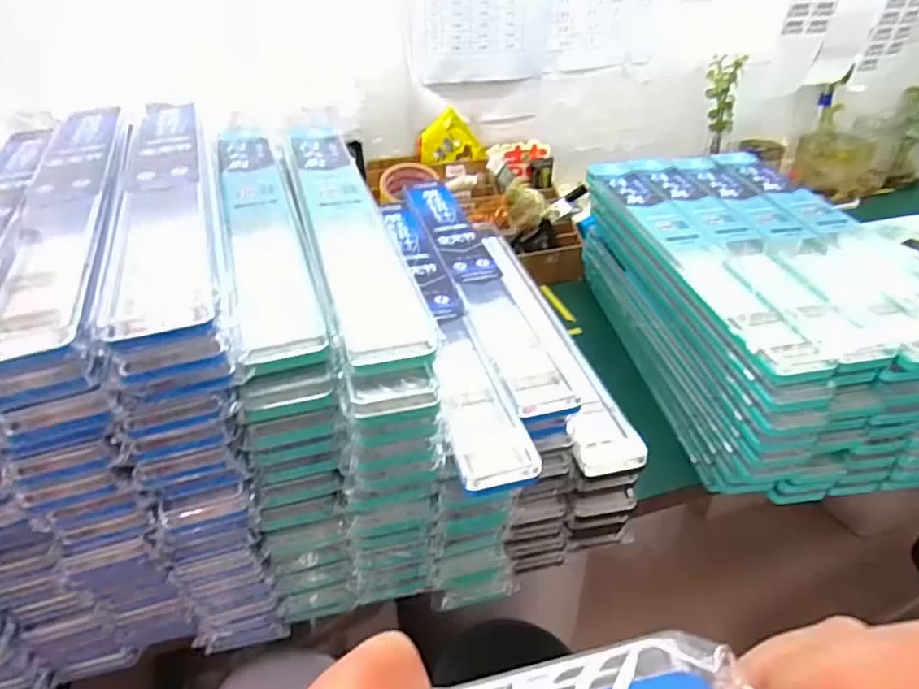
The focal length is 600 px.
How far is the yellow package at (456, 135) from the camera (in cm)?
93.5
